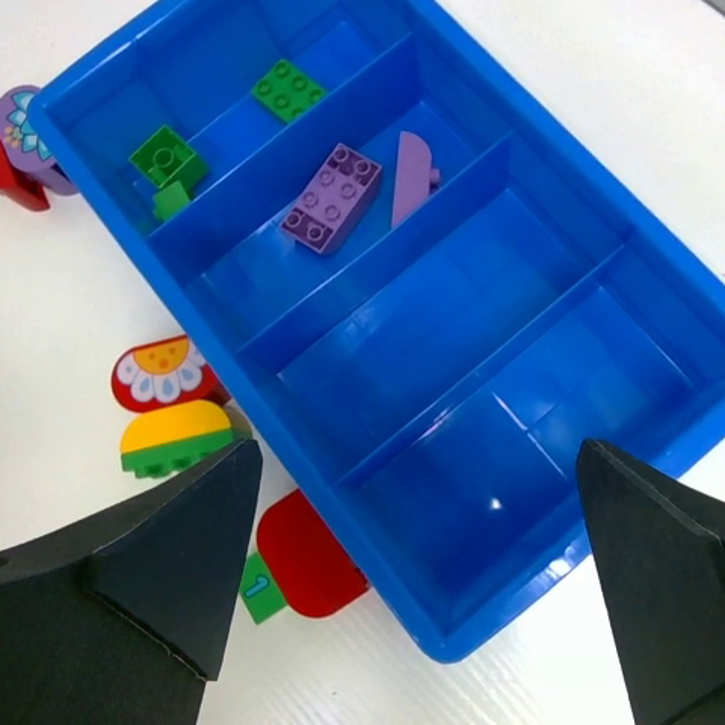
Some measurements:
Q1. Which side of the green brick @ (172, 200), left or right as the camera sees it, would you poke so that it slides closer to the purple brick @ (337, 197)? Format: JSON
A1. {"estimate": "left"}

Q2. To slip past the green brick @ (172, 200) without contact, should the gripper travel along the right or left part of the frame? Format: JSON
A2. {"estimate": "right"}

